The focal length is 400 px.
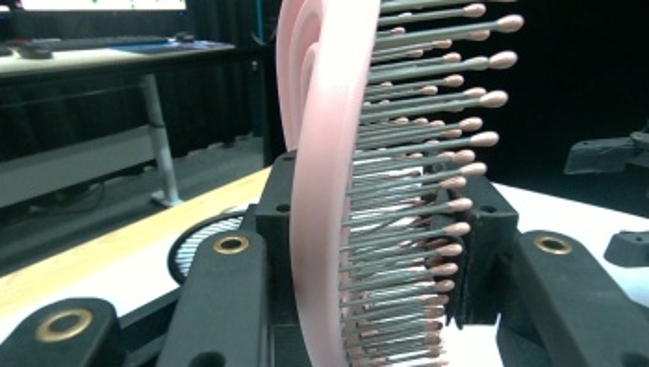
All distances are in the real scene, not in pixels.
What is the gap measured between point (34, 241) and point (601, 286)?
79.95 inches

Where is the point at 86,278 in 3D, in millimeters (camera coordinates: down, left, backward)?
(89, 222, -380)

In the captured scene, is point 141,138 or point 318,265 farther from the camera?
point 141,138

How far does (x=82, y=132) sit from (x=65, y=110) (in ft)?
0.384

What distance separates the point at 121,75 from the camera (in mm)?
1090

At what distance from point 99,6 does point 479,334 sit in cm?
168.4

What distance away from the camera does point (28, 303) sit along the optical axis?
35.2 cm

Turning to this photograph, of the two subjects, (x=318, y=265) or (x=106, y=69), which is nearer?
(x=318, y=265)

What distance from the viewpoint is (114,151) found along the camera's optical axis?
1698 millimetres

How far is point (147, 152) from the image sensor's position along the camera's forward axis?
1.810 m

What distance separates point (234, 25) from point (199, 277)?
2.581 m

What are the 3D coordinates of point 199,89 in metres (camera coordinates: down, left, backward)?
(-0.539, 0.720, -2.383)

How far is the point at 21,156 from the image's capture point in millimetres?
1643

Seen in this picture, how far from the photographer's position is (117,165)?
1.734 meters

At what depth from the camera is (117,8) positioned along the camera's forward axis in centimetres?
154.1

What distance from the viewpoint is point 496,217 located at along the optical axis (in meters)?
0.081

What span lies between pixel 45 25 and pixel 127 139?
482mm

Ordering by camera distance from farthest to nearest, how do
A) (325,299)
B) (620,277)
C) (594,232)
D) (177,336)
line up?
(594,232), (620,277), (325,299), (177,336)

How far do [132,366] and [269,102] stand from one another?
5.024 feet

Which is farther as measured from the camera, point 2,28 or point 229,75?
point 229,75

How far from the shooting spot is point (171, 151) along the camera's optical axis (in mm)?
2371

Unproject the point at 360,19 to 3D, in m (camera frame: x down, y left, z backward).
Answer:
(-0.028, -0.006, -0.070)

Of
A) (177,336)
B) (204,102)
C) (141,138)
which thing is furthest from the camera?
(204,102)
